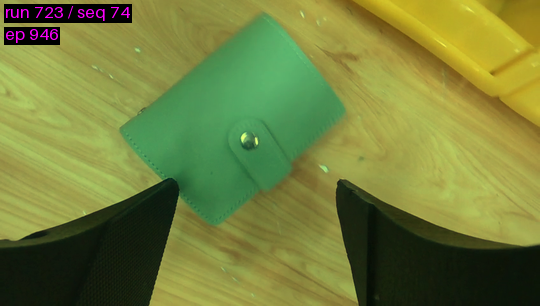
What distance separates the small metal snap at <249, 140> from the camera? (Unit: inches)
5.7 in

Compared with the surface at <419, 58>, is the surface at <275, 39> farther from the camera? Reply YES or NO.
NO

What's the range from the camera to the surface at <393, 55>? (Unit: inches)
6.9 in

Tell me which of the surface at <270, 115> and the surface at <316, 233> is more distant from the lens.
the surface at <316, 233>

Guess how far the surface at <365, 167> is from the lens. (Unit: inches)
7.2 in

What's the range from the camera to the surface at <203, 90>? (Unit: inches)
5.6 in

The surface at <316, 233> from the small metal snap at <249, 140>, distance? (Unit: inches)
3.3 in

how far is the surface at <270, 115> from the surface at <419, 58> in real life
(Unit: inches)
4.3 in

